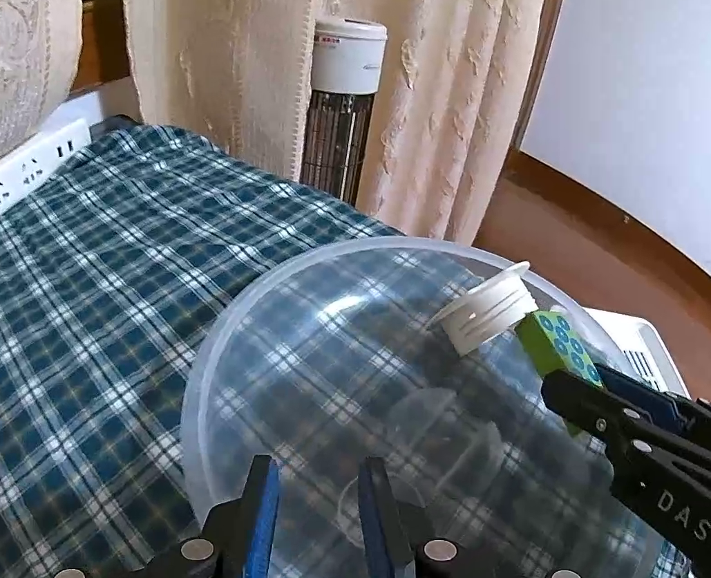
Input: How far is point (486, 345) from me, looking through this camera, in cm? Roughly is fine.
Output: 24
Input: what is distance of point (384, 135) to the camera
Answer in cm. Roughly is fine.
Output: 80
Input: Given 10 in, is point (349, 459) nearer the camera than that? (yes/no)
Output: Yes.
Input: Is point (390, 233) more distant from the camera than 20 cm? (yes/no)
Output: Yes.
